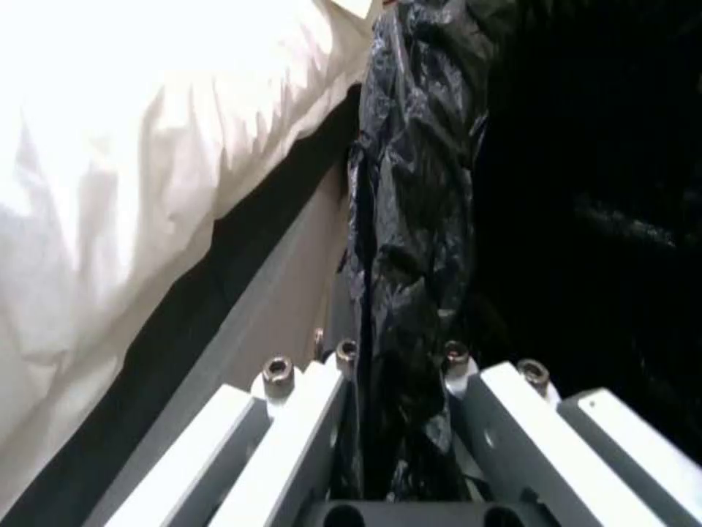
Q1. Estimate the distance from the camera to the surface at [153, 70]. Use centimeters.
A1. 38.5 centimeters

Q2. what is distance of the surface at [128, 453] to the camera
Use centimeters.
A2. 41.2 centimeters

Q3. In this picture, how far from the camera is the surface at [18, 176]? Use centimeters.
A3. 27.6 centimeters

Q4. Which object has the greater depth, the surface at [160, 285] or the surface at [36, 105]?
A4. the surface at [160, 285]

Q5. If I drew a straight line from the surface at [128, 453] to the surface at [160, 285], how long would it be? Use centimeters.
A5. 15.1 centimeters

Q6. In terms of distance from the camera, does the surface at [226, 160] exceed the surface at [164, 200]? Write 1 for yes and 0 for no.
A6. 1

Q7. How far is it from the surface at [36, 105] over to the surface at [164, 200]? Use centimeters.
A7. 11.9 centimeters

